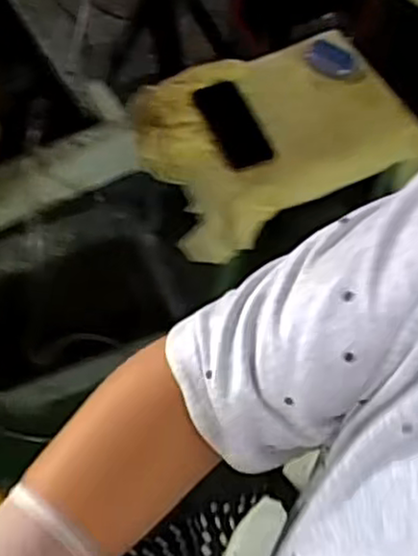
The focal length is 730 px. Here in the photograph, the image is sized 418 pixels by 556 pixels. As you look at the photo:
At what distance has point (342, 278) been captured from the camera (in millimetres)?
296

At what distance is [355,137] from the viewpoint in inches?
46.19

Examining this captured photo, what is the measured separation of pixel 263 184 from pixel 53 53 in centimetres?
96.7

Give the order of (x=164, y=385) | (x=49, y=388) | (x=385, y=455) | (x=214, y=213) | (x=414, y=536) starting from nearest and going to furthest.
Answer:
(x=414, y=536) → (x=385, y=455) → (x=164, y=385) → (x=214, y=213) → (x=49, y=388)

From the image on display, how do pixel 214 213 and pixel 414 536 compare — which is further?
pixel 214 213

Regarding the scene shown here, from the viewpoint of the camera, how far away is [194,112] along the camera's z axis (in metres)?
1.138

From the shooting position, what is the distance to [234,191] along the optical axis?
110.4cm

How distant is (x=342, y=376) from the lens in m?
0.293

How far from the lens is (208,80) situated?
46.20 inches

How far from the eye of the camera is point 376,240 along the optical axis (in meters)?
0.293

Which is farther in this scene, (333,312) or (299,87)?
(299,87)

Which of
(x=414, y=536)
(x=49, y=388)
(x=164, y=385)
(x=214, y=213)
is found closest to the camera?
(x=414, y=536)

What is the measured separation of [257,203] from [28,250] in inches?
24.24

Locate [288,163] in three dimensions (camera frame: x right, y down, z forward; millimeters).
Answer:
(121, -174, 1129)

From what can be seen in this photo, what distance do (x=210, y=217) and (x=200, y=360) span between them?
2.579 ft

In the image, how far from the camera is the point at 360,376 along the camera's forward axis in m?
0.293

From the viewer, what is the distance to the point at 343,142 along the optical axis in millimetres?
1164

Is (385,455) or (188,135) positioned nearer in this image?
(385,455)

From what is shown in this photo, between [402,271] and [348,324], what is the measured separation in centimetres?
2.9

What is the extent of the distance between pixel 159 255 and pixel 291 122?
0.369m

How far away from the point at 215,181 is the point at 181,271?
1.057 feet

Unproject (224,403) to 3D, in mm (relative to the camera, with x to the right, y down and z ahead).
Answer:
(7, 57, 325)

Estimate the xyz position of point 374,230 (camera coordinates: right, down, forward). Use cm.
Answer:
(6.6, -1.9, 29.6)
